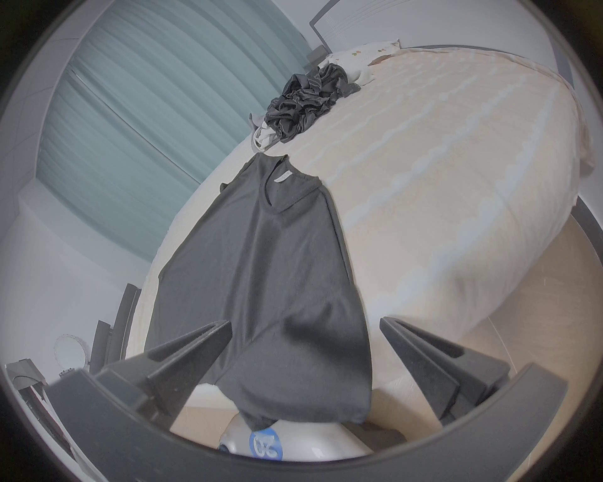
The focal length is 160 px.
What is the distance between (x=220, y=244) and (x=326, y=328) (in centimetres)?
25.1

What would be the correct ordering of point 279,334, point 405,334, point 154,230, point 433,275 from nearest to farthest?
point 405,334 → point 433,275 → point 279,334 → point 154,230

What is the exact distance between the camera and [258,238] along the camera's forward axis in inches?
8.39

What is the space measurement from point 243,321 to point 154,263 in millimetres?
1150

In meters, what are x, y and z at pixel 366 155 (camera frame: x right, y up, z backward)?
(0.083, 0.109, -0.182)

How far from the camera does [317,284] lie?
128mm

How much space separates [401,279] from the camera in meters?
0.098

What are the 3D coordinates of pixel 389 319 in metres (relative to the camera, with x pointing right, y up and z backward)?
(0.054, -0.049, -0.087)

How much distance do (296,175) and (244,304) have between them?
0.664ft

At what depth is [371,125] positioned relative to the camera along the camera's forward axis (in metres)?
0.213

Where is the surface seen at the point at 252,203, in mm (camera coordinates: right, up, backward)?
(-90, 69, -289)

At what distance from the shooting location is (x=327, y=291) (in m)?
0.120

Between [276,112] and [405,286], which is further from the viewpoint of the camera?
[276,112]

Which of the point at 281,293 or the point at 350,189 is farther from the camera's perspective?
the point at 350,189

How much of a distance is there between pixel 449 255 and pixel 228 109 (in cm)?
175.8

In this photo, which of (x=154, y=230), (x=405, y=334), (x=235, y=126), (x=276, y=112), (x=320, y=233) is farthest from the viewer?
(x=154, y=230)

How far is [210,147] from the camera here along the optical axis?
130.8cm

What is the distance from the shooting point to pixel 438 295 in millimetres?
81

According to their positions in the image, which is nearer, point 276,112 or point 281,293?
point 281,293

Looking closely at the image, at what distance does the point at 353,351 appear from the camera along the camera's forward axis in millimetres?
92

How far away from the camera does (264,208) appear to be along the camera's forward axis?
252 mm

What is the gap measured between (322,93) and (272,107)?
0.161 meters

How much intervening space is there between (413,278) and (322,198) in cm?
12.4
